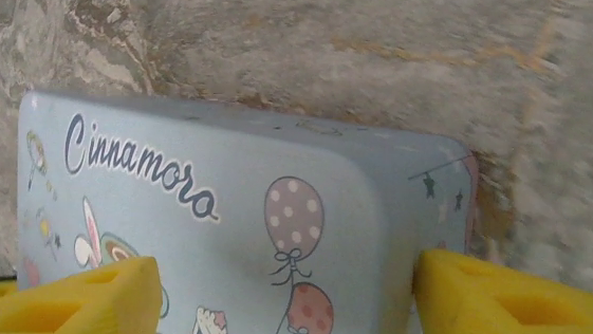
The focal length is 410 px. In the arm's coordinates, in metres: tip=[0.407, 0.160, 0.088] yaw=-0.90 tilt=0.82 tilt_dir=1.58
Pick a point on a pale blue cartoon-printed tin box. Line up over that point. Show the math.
Pale blue cartoon-printed tin box: at (286, 225)
Going straight down, the gripper lands at: (287, 274)
Gap right in the image ≈ 0.006 m
Gap up in the image ≈ 0.013 m
Image right, in the arm's axes = (cos(yaw), sin(yaw)) = (cos(-0.90), sin(-0.90)) = (0.622, -0.783)
Image up, in the arm's axes = (-sin(yaw), cos(yaw)) = (0.783, 0.622)
Move = gap right × image right + gap up × image up = 0.006 × (0.622, -0.783) + 0.013 × (0.783, 0.622) = (0.014, 0.003) m
New position = tip + move = (0.407, 0.160) + (0.014, 0.003) = (0.421, 0.163) m
Length of the move = √(0.014² + 0.003²) = 0.014 m
Lined up before the move (within 0.02 m)? 0.014 < 0.02, so yes
